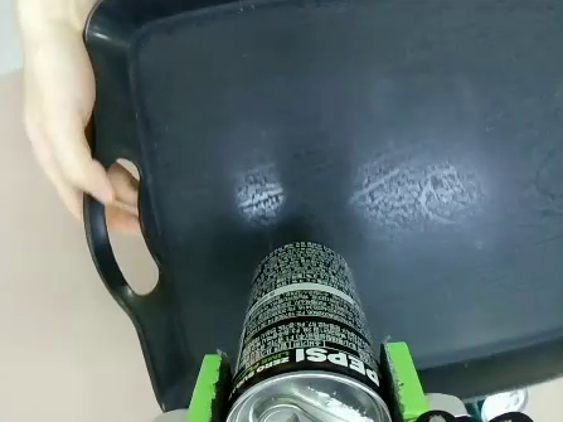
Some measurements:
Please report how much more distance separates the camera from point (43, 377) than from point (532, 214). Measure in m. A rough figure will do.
0.26 m.

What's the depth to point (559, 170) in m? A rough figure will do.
0.27 m.

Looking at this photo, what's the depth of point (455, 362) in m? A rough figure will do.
0.29 m.

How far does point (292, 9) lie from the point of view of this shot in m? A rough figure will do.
0.26 m.

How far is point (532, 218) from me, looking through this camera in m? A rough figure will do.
0.27 m.

